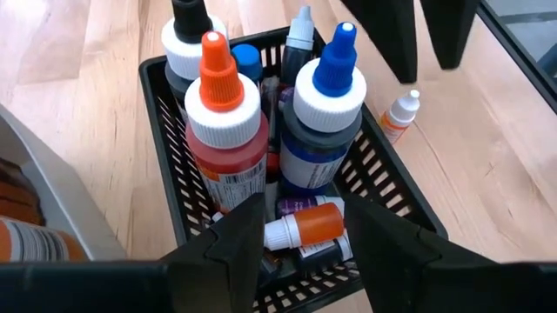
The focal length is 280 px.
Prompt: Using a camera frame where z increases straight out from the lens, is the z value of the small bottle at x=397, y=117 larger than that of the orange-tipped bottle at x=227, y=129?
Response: yes

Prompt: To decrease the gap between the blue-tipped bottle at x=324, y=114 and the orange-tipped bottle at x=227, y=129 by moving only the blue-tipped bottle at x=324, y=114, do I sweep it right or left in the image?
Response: left

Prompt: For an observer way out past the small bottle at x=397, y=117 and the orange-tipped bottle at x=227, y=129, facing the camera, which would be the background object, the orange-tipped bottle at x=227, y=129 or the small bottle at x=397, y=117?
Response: the orange-tipped bottle

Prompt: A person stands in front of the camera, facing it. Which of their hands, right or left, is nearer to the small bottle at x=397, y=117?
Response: left

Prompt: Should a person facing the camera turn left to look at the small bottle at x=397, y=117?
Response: yes

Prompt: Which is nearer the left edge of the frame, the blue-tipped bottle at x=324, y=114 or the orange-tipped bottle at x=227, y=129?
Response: the orange-tipped bottle

